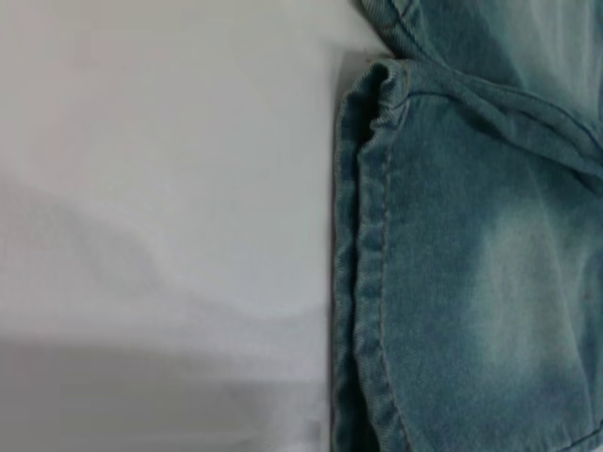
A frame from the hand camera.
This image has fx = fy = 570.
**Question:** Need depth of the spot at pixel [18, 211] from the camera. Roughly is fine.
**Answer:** Roughly 5 inches.

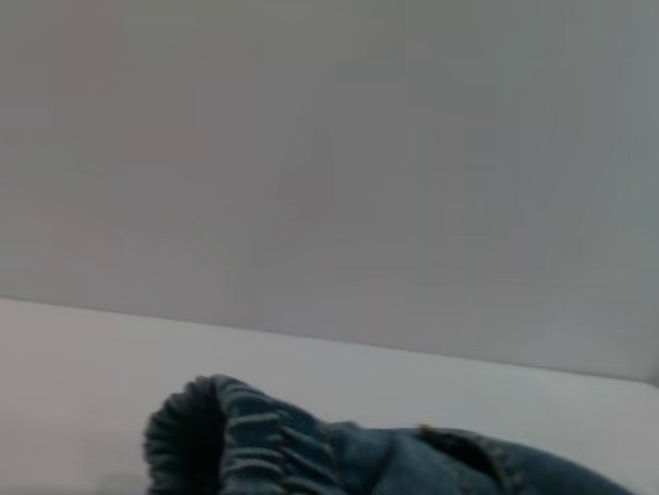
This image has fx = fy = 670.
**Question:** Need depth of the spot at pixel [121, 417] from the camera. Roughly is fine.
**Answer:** Roughly 11 inches.

